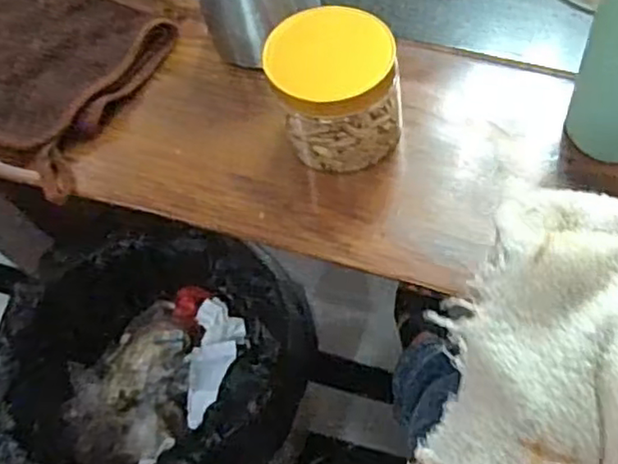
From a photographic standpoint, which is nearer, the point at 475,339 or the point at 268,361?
the point at 475,339

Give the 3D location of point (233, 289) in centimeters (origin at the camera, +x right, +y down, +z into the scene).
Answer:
(-8.4, 6.6, 82.9)

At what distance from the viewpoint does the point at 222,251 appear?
831 mm

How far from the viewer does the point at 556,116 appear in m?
0.44

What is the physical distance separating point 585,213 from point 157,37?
1.284 ft

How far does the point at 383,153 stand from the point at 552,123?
0.13 m

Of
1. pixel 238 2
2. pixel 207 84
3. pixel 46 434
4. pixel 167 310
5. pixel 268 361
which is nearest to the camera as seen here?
pixel 238 2

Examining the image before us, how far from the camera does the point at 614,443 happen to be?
211 mm

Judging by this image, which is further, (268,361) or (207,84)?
(268,361)

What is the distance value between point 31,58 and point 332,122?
242 mm

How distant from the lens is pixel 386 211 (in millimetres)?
433

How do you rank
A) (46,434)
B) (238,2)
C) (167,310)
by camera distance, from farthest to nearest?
(167,310), (46,434), (238,2)

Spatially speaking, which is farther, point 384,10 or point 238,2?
point 384,10

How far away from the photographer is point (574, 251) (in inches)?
8.32

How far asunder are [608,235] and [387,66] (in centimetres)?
21.3

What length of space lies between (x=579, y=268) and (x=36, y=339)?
0.73 m

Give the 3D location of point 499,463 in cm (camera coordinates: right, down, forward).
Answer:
(6.6, 7.9, 22.1)

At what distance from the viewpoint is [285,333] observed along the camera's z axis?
77.0cm

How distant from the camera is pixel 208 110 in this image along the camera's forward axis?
1.658 ft

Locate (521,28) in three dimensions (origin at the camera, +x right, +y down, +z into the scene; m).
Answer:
(0.176, -0.170, 0.496)

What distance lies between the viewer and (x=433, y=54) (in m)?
0.50

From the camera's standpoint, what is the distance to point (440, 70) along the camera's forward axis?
487 millimetres

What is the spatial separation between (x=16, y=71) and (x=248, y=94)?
0.533 feet
